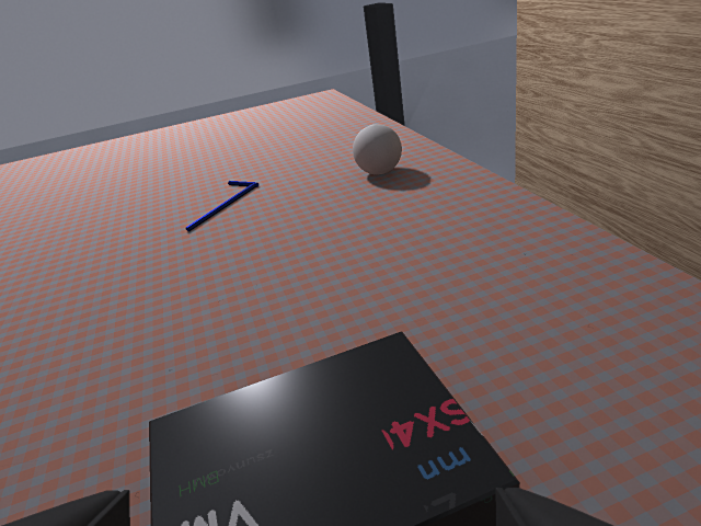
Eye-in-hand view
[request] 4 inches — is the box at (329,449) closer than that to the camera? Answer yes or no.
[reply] No.
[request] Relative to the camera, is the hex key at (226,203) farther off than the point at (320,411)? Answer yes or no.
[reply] Yes.
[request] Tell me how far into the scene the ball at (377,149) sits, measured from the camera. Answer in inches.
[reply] 15.7 inches, roughly.
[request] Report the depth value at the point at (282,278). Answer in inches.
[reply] It's about 12.0 inches away.
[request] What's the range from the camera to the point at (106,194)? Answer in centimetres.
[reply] It's roughly 48.6 centimetres from the lens.
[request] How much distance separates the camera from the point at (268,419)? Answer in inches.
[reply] It's roughly 7.0 inches from the lens.
